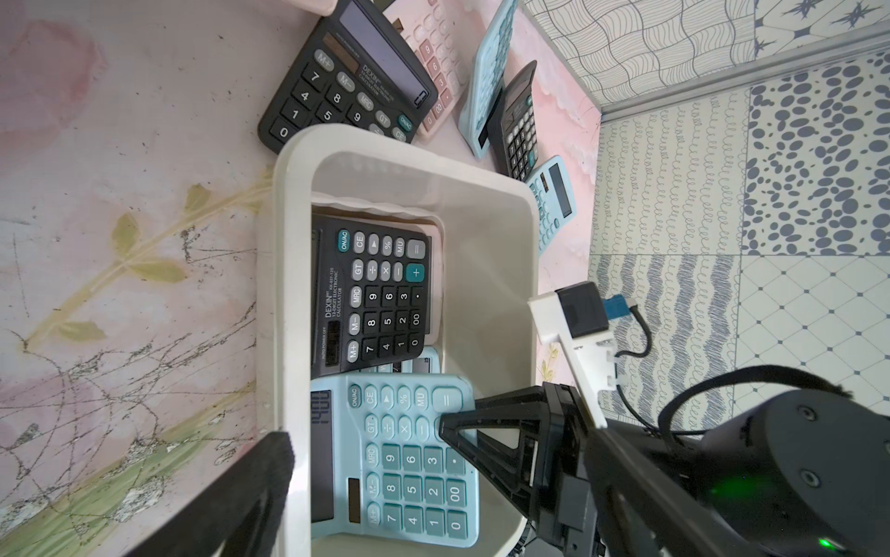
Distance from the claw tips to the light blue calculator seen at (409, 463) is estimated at 6.8in.
